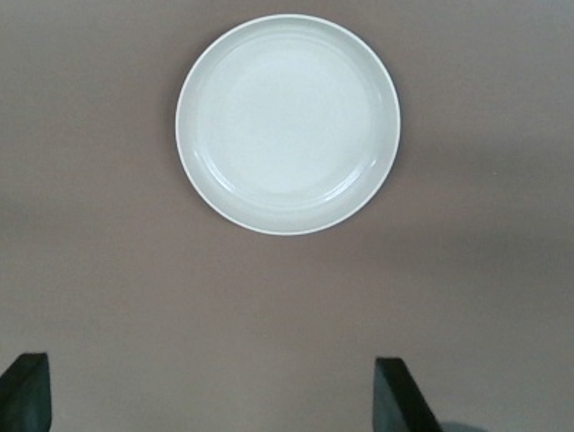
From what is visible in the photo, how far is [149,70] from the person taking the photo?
0.486m

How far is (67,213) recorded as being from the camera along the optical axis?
1.748ft

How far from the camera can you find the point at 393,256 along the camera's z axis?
1.834 ft

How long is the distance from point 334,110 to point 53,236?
0.992ft

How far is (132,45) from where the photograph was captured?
18.80 inches

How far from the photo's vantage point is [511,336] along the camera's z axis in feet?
1.952

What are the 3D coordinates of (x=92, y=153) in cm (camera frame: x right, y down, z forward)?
(-18.5, -5.9, 51.2)

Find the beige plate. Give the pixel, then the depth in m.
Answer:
[289, 125], 0.505 m

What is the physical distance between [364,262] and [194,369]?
0.215 metres

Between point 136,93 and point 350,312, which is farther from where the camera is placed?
point 350,312

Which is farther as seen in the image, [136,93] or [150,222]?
[150,222]

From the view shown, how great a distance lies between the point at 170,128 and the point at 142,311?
7.74 inches

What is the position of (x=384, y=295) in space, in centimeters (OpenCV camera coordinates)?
(9.8, 7.9, 57.4)

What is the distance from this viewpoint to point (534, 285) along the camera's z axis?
575 millimetres

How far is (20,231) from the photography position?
0.537m

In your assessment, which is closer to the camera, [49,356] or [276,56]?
[276,56]

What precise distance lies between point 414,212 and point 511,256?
4.31 inches

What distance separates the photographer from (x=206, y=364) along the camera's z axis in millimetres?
598
